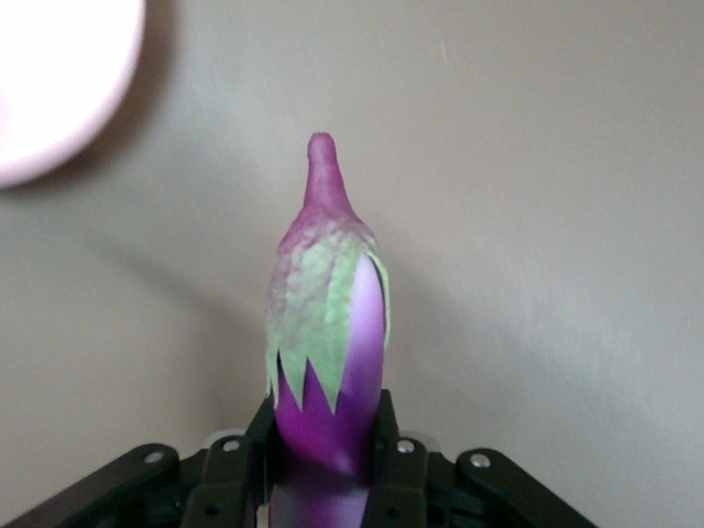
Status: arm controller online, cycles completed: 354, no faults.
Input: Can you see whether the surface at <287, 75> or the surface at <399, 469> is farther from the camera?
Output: surface at <287, 75>
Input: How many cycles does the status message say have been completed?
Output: The status message says 354 cycles have been completed.
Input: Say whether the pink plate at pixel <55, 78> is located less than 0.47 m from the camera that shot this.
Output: yes
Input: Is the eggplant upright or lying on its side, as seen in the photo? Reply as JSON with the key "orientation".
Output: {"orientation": "upright"}
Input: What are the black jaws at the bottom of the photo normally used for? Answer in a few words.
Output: Gripping and holding objects
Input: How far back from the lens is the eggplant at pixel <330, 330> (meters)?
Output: 0.113
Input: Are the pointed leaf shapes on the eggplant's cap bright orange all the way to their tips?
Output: No, the pointed leaf shapes are pale green at their tips, not orange.
